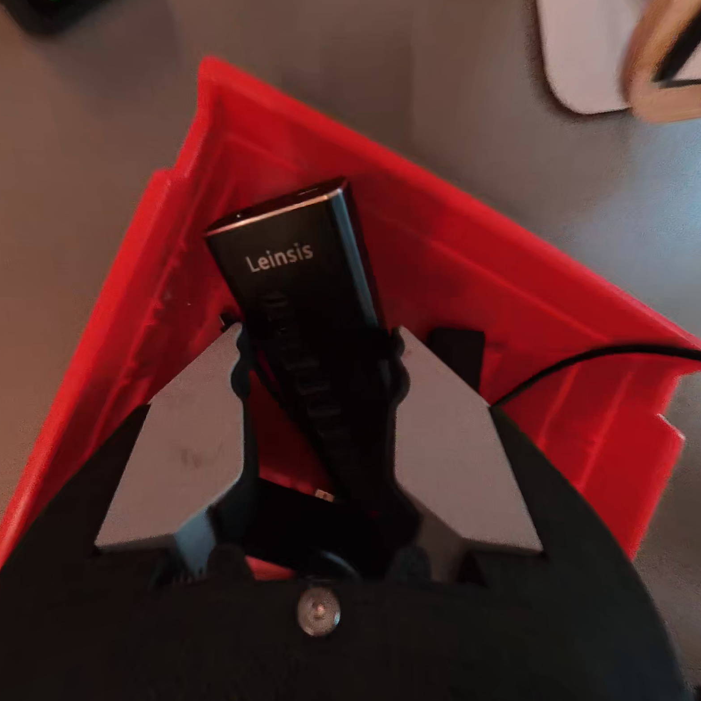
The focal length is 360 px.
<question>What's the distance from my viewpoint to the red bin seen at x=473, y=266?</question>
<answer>around 6.1 inches</answer>
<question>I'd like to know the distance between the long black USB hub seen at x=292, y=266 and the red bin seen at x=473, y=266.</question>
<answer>around 3.1 inches</answer>
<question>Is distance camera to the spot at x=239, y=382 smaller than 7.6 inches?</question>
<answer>yes</answer>
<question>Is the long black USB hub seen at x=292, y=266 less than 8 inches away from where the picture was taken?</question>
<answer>yes</answer>
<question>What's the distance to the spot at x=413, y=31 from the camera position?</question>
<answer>around 8.7 inches</answer>
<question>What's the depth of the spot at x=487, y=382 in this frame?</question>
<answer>around 9.4 inches</answer>
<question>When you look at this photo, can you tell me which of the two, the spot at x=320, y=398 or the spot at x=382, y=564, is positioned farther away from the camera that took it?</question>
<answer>the spot at x=382, y=564</answer>
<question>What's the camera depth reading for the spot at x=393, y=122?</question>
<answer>around 8.7 inches</answer>
